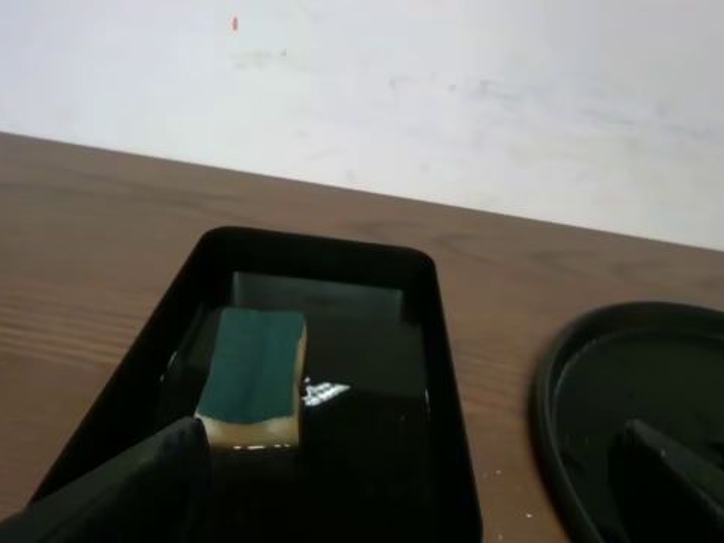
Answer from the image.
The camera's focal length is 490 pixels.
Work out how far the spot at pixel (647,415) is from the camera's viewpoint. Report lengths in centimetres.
The camera is 33.3 cm from the spot at pixel (647,415).
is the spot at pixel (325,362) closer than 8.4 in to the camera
No
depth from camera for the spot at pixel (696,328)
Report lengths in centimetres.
Maybe 42.6 cm.
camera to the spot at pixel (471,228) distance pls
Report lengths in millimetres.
Around 568 mm.
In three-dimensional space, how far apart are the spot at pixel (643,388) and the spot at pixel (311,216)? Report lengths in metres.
I'd say 0.362 m.
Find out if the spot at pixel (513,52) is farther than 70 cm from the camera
No
